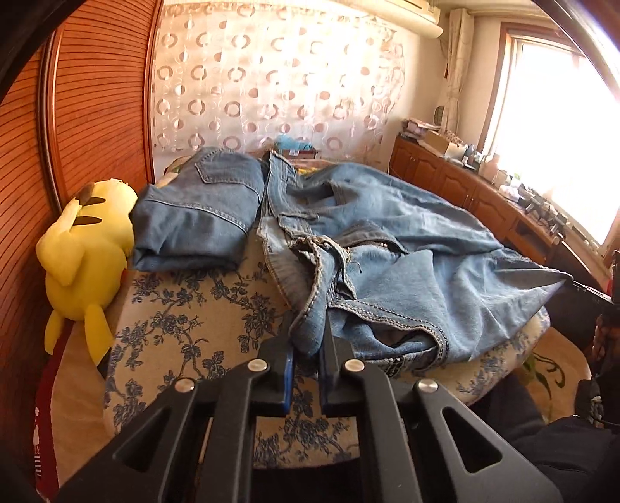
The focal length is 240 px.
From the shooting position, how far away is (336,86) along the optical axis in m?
1.67

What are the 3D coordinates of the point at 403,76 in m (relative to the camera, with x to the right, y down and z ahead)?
(0.907, -1.731, 1.642)

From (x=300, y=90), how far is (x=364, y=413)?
2.18 metres

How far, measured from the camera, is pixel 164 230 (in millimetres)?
207

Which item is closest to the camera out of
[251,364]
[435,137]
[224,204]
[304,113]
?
[251,364]

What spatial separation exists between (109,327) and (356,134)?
2.26 metres

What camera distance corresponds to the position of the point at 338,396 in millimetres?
67

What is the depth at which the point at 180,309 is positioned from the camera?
0.692ft

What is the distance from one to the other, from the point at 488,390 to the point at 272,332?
0.862 ft

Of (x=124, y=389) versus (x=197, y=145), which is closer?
(x=124, y=389)

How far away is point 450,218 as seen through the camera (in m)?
0.47

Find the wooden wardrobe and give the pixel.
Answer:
(97, 96)

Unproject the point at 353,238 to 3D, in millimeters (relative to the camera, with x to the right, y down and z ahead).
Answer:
(56, -23, 291)

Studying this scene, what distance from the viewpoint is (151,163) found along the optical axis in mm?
1020

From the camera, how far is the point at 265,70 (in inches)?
58.38

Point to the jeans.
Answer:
(407, 247)

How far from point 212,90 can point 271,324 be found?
206.1 cm

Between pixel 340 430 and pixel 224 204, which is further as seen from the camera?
pixel 224 204

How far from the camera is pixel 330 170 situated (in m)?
0.44

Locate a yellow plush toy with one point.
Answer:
[85, 247]
